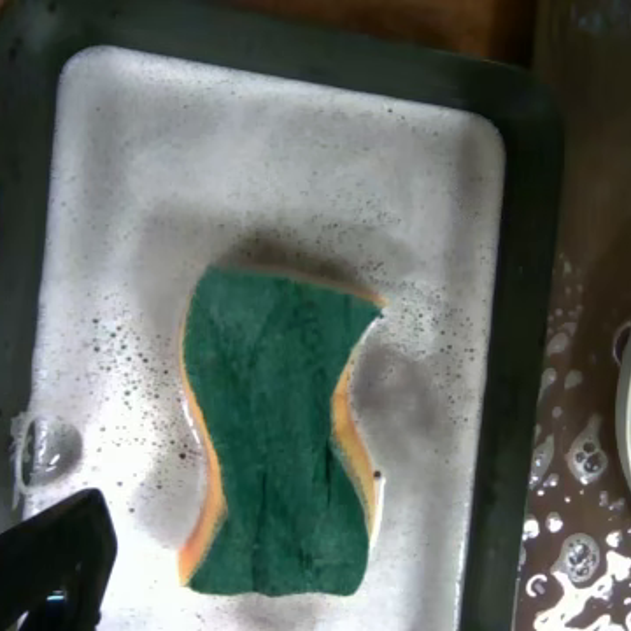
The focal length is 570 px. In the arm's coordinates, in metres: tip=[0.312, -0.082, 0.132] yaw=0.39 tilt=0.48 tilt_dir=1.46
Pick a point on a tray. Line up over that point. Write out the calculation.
Tray: at (11, 263)
Going straight down, the gripper lands at: (319, 400)
Gap right in the image ≈ -0.105 m
Gap up in the image ≈ 0.047 m
Image right, in the arm's axes = (cos(yaw), sin(yaw)) = (cos(0.39), sin(0.39)) = (0.925, 0.380)
Image up, in the arm's axes = (-sin(yaw), cos(yaw)) = (-0.380, 0.925)
Move = gap right × image right + gap up × image up = -0.105 × (0.925, 0.380) + 0.047 × (-0.380, 0.925) = (-0.115, 0.004) m
Goal = tip + move = (0.312, -0.082) + (-0.115, 0.004) = (0.197, -0.078) m
Length of the move = √((-0.115)² + 0.004²) = 0.115 m
Lined up already (within 0.02 m)? 0.115 ≥ 0.02, so no
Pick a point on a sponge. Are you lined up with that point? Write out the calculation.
Sponge: at (274, 430)
Going straight down, the gripper lands at: (319, 400)
Gap right in the image ≈ -0.017 m
Gap up in the image ≈ -0.009 m
Image right, in the arm's axes = (cos(yaw), sin(yaw)) = (cos(0.39), sin(0.39)) = (0.925, 0.380)
Image up, in the arm's axes = (-sin(yaw), cos(yaw)) = (-0.380, 0.925)
Move = gap right × image right + gap up × image up = -0.017 × (0.925, 0.380) + (-0.009) × (-0.380, 0.925) = (-0.012, -0.015) m
Goal = tip + move = (0.312, -0.082) + (-0.012, -0.015) = (0.300, -0.097) m
Length of the move = √((-0.012)² + (-0.015)²) = 0.019 m
Lined up (within 0.02 m)? 0.019 < 0.02, so yes
